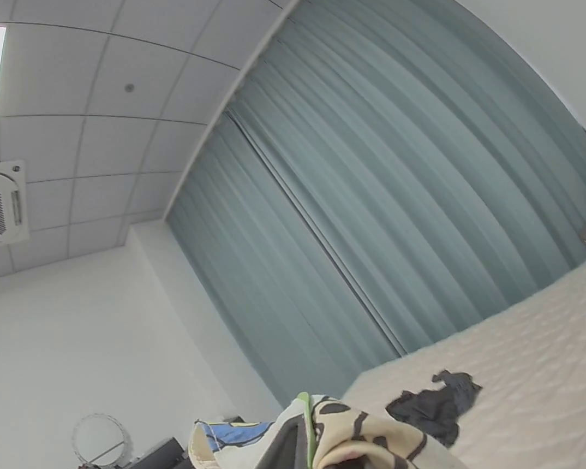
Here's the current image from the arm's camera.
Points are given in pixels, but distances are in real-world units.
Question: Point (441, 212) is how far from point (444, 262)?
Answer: I get 1.0 feet.

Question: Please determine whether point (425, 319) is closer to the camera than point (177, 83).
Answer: Yes

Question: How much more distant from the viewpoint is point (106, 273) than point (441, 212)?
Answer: Around 4.1 feet, I think.

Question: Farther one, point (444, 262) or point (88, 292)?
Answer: Looks like point (88, 292).

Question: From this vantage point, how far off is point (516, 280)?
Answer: It's 4.4 feet away.

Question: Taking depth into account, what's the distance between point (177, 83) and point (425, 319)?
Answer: That's roughly 8.1 feet.

